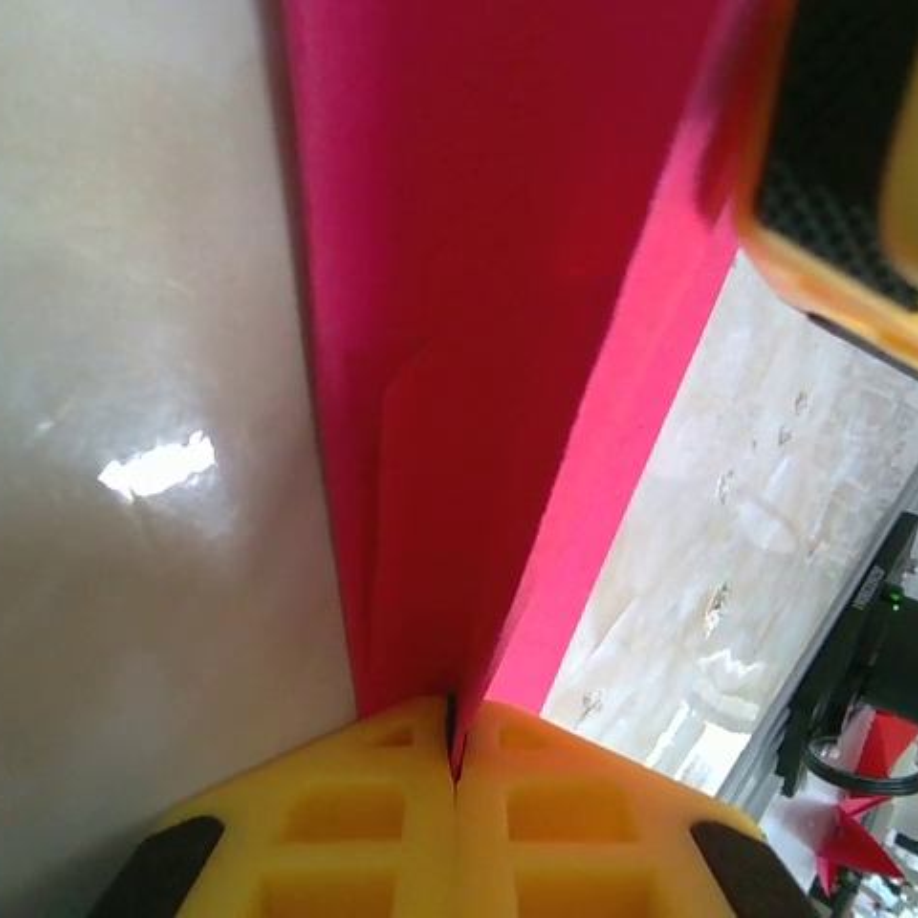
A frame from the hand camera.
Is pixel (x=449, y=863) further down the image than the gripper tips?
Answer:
Yes.
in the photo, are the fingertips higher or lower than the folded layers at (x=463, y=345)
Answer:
Lower.
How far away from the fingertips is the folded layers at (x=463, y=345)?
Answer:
Roughly 5.4 centimeters.
